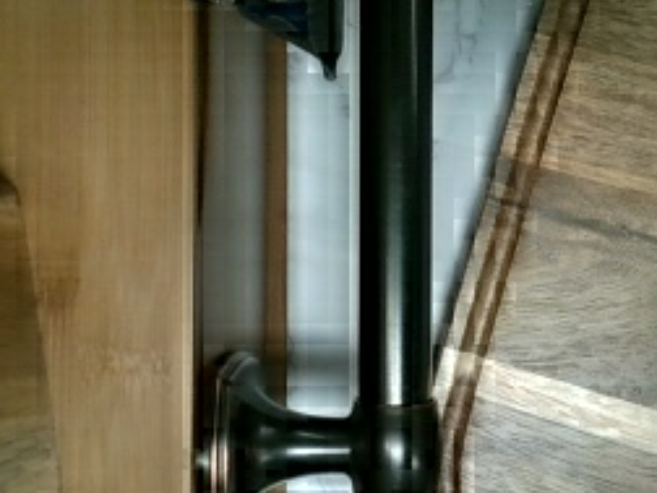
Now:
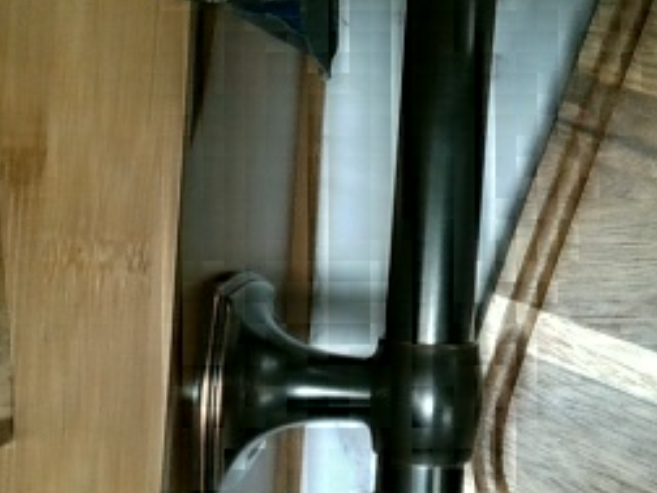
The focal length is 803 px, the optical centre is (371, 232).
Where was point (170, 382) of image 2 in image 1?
[190, 459]
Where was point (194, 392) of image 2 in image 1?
[205, 461]
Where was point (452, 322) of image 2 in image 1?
[413, 384]
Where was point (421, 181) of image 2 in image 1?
[380, 271]
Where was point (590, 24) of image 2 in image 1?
[509, 116]
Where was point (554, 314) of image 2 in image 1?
[496, 361]
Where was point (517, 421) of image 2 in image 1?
[471, 455]
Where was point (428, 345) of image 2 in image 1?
[395, 406]
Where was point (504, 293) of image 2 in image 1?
[453, 346]
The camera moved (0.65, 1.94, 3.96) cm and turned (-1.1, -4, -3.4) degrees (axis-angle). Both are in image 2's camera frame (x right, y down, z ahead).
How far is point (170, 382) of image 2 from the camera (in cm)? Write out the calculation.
Match in image 1: (190, 459)
Lens distortion: small
Corrected for the turn = (190, 459) rotated by (1.1, 4, 3.4) degrees = (236, 430)
Parallax in x = 236 - 170 = 66 px
Pixels from centre = 236 - 371 = -135 px
Depth = (focal length * move right - pixels from centre * move ahead) / parallax = (803 * 0.65 - (-135) * 3.96) / 66 = (521.95 - (-534.6)) / 66 = 1056.55 / 66 = 16.0 cm
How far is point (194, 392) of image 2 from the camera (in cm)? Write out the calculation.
Match in image 1: (205, 461)
Lens distortion: small
Corrected for the turn = (205, 461) rotated by (1.1, 4, 3.4) degrees = (251, 433)
Parallax in x = 251 - 194 = 57 px
Pixels from centre = 251 - 371 = -120 px
Depth = (focal length * move right - pixels from centre * move ahead) / parallax = (803 * 0.65 - (-120) * 3.96) / 57 = (521.95 - (-475.2)) / 57 = 997.15 / 57 = 17.5 cm
